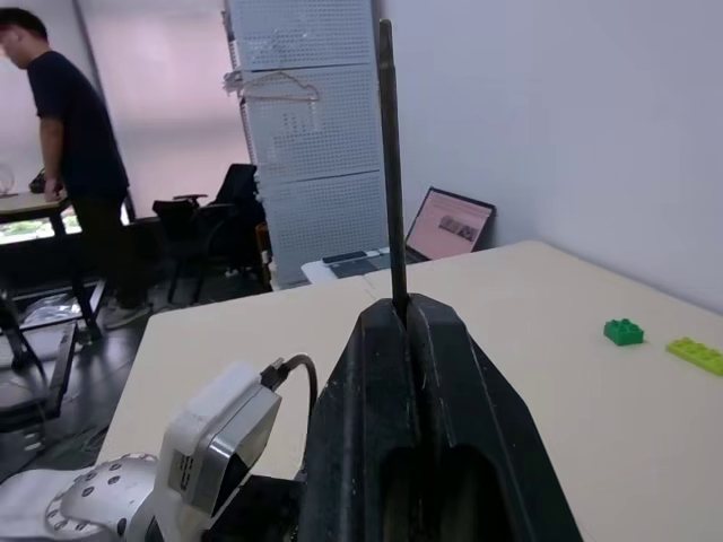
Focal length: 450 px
**How far does pixel (109, 443) lie from the point of view of this shot? Use centimeters.**
46cm

**Compute the depth of pixel (232, 463) in camera coordinates. Use centimeters.**
14cm

**Taking depth into account, what's the distance between pixel (646, 297) and pixel (109, 443)? Use centimeters.**
71cm

**what is distance of pixel (380, 332) to the camera
Use centimeters.**
8cm

**What's the camera-distance offset of pixel (271, 55) beyond pixel (133, 503)? Use centimeters.**
112cm

**Tell me how far it is between pixel (133, 503) and pixel (271, 55). Use centimeters.**
136cm

